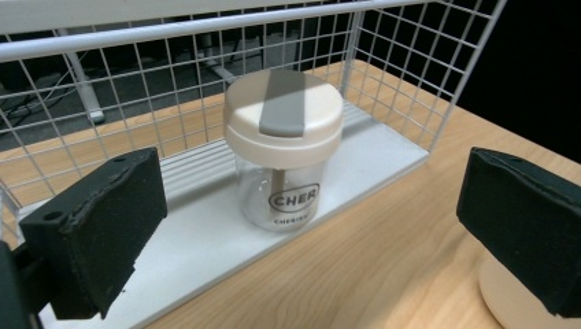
Operator: The white container — how long is it? Spell it out.
Robot: twelve centimetres
Operator: Tell me the width of the white container in the real world. Spell it out.
Robot: six centimetres
